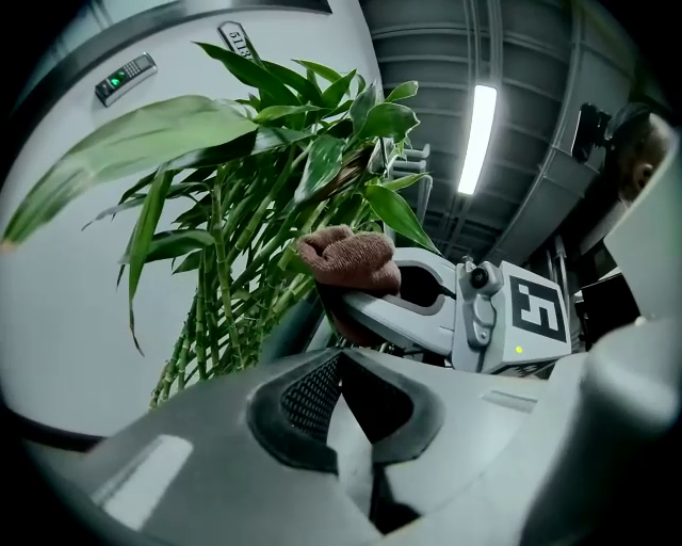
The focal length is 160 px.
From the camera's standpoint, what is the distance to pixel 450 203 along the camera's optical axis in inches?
75.17

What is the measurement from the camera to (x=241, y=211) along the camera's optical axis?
0.872ft

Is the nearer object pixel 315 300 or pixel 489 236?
pixel 315 300

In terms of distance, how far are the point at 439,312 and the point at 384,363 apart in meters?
0.070

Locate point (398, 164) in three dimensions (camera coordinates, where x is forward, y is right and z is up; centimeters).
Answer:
(155.7, 64.0, 117.4)

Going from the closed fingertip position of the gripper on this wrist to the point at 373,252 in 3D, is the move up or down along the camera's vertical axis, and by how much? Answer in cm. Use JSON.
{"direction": "up", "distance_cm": 6.4}

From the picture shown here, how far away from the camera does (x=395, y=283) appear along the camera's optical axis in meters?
0.120

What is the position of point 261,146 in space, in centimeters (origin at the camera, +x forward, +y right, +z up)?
(11.3, -6.9, 10.8)

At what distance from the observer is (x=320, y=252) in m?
0.096

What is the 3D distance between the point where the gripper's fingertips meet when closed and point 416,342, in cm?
4.8

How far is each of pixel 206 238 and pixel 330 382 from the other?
0.771 ft

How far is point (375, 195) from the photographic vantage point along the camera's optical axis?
12.47 inches

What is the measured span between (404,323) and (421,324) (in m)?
0.014

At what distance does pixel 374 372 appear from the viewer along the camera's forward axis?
72 mm

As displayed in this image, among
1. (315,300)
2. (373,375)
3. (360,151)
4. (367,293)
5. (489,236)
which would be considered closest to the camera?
(373,375)

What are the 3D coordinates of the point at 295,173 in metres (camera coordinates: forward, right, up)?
(0.262, -0.082, 0.176)

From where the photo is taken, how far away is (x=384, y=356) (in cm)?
8.7

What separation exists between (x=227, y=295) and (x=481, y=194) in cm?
257.6

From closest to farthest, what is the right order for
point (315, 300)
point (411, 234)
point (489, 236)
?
1. point (411, 234)
2. point (315, 300)
3. point (489, 236)

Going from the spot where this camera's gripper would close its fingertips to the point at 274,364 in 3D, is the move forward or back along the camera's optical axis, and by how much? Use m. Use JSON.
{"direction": "back", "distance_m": 0.035}

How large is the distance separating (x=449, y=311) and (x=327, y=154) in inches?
8.34

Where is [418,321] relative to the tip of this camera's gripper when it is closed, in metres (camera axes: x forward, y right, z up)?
(0.003, 0.051, 0.014)

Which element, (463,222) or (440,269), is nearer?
(440,269)

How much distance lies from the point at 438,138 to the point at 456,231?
1473 millimetres

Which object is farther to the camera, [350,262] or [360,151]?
[360,151]

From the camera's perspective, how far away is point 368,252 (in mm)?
92

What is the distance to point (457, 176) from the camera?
1.553 metres
